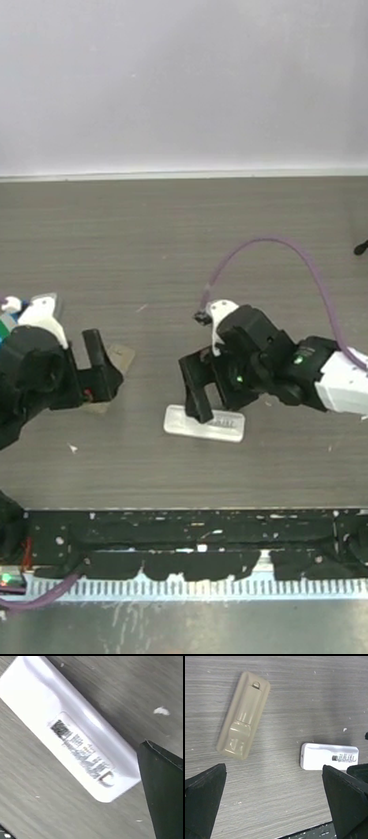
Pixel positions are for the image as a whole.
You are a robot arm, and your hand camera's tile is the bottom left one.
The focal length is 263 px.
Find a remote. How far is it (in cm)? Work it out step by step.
Location: (40, 693)
Edge pixels: (10, 664), (128, 789)
Size in the image = sqrt((128 - 10)^2 + (789 - 664)^2) = 172 px
Actual size ≈ 13.1 cm
Depth = focal length * actual size / size in the image = 263 * 13.1 / 172 = 20.0 cm
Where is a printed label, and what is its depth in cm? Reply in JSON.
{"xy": [70, 727], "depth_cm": 19.6}
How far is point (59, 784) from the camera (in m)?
0.236
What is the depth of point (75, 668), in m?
0.205
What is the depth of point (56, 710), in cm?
19.6
